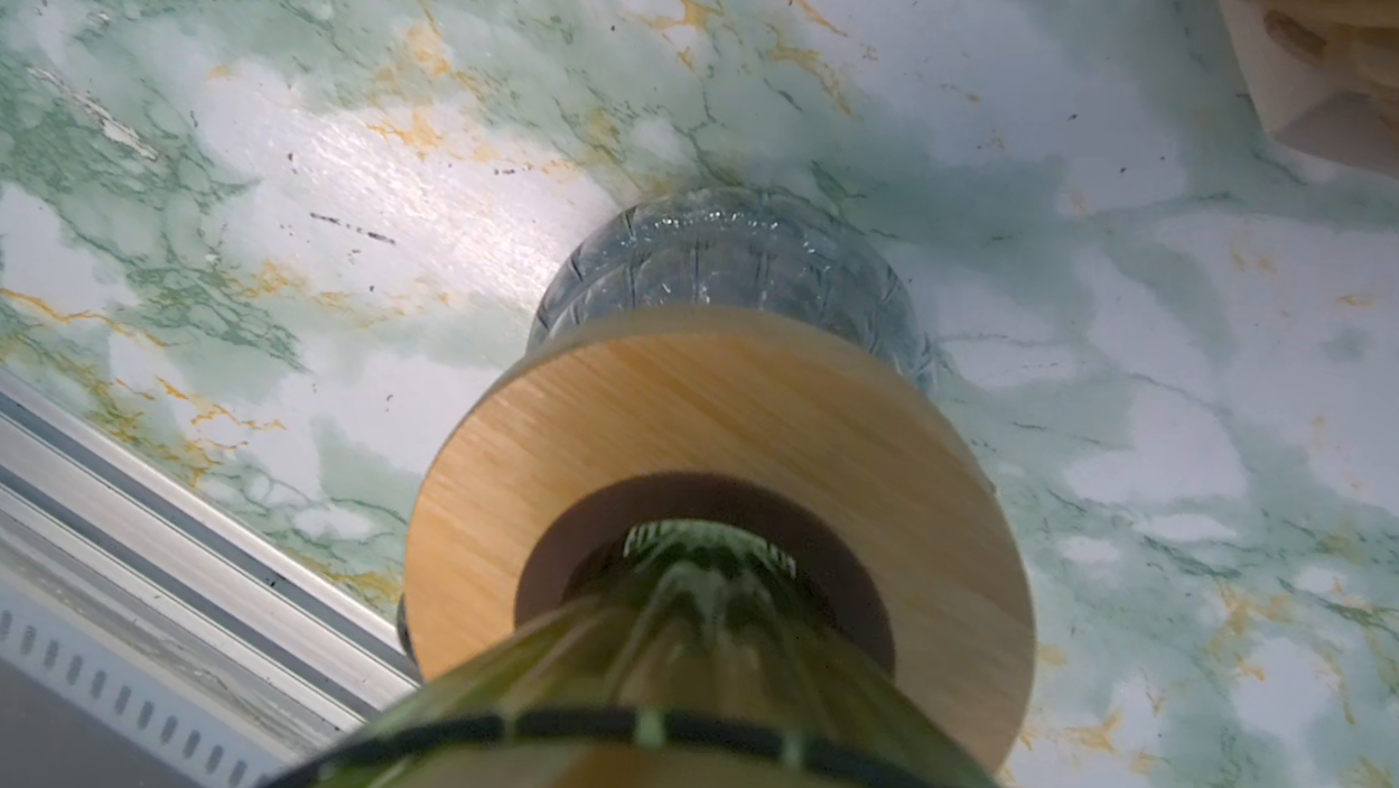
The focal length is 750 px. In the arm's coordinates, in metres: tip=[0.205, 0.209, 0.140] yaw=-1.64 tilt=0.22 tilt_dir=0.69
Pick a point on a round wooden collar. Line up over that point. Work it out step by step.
Round wooden collar: at (659, 408)
Where the gripper would land: (727, 351)
Gap right in the picture ≈ -0.003 m
Gap up in the picture ≈ 0.032 m (measured parallel to the ground, though from here the point appears below the landing spot)
Picture right, in the arm's axes = (cos(yaw), sin(yaw)) = (cos(-1.64), sin(-1.64)) = (-0.069, -0.998)
Picture up, in the arm's axes = (-sin(yaw), cos(yaw)) = (0.998, -0.069)
Move = gap right × picture right + gap up × picture up = -0.003 × (-0.069, -0.998) + 0.032 × (0.998, -0.069) = (0.032, 0.001) m
Target = tip + move = (0.205, 0.209) + (0.032, 0.001) = (0.237, 0.210) m
Distance to move = √(0.032² + 0.001²) = 0.032 m
Lined up before the move (within 0.02 m)? 0.032 ≥ 0.02, so no
